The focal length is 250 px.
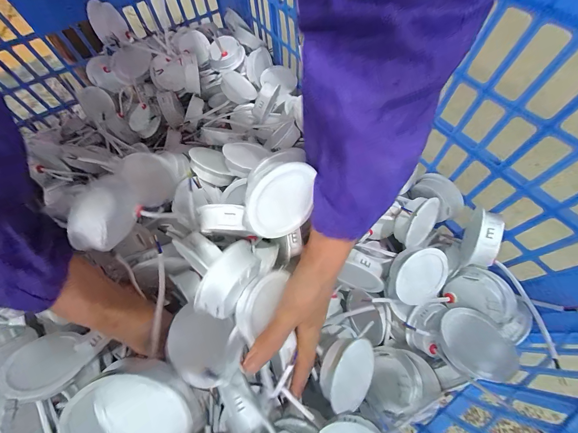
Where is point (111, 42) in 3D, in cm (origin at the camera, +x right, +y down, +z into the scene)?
(-30.5, -29.8, 43.4)

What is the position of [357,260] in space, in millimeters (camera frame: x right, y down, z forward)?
(74, 48, 273)

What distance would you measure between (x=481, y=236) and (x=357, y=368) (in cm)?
18.8

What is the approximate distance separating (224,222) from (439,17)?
208 mm

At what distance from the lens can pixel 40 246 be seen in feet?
0.61

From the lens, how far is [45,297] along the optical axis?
0.629 feet

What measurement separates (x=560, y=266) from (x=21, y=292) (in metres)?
0.48

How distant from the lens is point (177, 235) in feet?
1.04

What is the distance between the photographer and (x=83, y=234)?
0.693 feet

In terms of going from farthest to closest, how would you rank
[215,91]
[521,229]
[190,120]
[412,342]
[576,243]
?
[215,91], [190,120], [412,342], [521,229], [576,243]

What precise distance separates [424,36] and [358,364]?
0.919ft

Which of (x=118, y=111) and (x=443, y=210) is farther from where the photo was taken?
(x=118, y=111)

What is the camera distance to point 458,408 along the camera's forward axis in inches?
10.58

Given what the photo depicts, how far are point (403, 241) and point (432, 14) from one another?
0.23 metres

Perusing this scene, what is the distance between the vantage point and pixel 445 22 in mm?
146

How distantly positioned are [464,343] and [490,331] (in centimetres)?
3.6

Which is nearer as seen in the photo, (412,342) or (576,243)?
(576,243)

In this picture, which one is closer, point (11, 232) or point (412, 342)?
point (11, 232)

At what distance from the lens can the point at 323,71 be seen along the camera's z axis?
180 millimetres

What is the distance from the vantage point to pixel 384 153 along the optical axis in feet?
0.59

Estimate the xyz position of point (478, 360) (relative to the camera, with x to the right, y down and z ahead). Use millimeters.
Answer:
(188, 143, 251)

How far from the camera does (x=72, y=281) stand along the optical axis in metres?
0.21

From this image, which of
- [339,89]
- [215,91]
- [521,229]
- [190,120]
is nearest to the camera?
[339,89]
